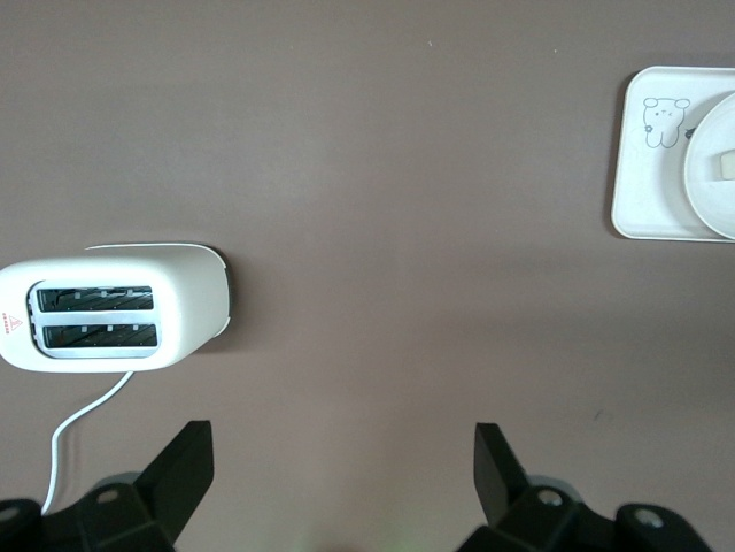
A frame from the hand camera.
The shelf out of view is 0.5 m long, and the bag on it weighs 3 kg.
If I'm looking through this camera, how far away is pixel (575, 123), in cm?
Roughly 59.1 cm
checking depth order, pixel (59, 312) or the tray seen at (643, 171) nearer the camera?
Pixel (59, 312)
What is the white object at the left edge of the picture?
It is a toaster with two slots.
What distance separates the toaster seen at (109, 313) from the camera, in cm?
Roughly 49.9 cm
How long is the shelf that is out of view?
0.5 m
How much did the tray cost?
Can't tell from the photo.
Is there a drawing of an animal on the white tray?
Yes, there is a simple animal drawing on it.
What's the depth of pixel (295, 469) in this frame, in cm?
Roughly 68.0 cm
